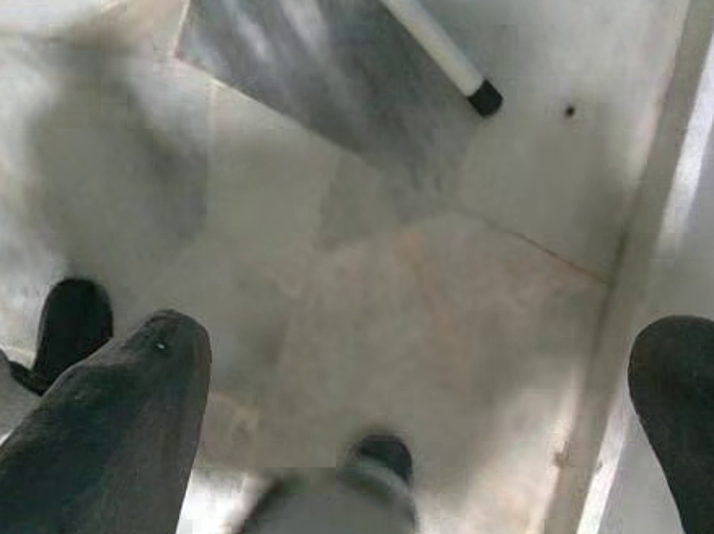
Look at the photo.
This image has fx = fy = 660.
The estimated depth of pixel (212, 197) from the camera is 67.7 centimeters.
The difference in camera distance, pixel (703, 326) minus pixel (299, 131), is -58.7 centimeters.
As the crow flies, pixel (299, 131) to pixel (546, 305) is 30.3 centimeters.
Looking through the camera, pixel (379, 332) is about 66.0 centimeters away.
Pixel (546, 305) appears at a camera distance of 65.7 centimeters.
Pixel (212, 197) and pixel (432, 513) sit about 38.4 centimeters from each other.
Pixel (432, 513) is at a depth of 64.1 centimeters.
